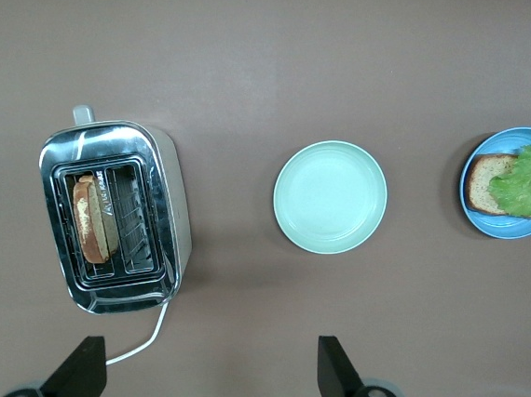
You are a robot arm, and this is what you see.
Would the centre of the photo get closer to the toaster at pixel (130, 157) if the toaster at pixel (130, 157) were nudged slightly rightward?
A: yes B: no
A: yes
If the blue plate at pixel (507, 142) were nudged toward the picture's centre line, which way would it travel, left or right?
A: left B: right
A: left
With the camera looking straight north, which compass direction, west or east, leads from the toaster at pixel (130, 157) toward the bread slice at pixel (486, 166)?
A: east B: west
A: east
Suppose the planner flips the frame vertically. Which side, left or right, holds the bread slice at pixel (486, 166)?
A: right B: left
A: right
